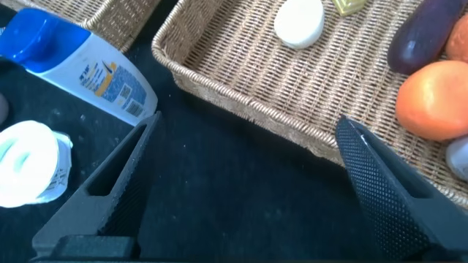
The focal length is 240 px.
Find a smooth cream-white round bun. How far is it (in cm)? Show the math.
Pixel: (300, 20)
Opposite edges: (274, 24), (323, 24)
Size in pixels = 323 - 274 = 49 px
Physical size ~ 5.6 cm
Depth = focal length * physical size / size in pixels = 240 * 5.6 / 49 = 27.4 cm
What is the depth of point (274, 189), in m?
0.267
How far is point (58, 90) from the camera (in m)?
0.350
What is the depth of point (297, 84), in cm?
29.0
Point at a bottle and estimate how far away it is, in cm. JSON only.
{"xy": [61, 52], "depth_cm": 17.8}
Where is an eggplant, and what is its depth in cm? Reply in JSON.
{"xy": [421, 36], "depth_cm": 23.5}
